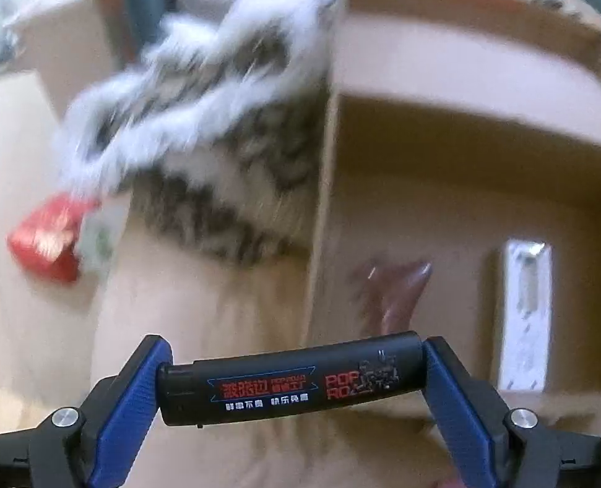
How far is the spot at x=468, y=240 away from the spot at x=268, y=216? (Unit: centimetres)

Around 16.8 cm

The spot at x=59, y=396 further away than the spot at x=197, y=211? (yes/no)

Yes

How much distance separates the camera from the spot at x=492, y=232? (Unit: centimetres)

Around 30.1 cm

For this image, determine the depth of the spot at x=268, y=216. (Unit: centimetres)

Around 30.3 cm

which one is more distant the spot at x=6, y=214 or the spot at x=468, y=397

The spot at x=6, y=214

